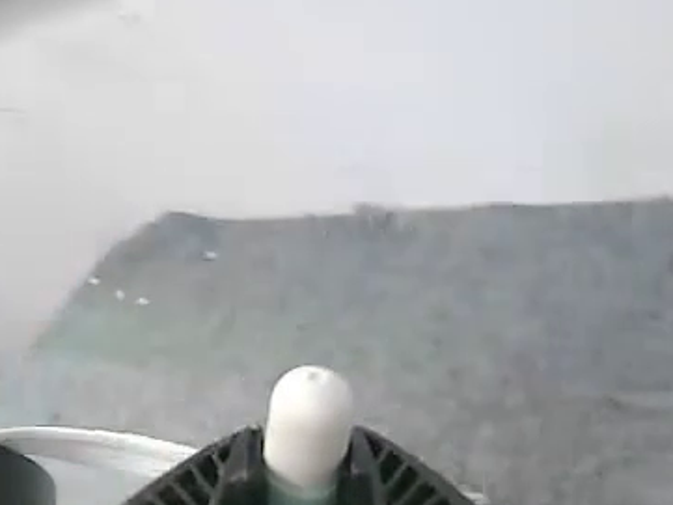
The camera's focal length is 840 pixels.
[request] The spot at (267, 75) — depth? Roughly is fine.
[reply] approximately 63 centimetres
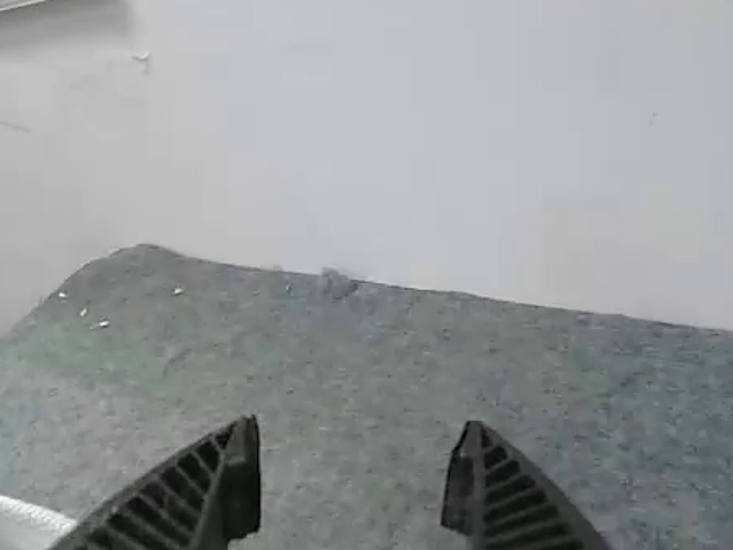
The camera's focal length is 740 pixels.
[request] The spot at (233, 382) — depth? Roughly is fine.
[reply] approximately 52 centimetres
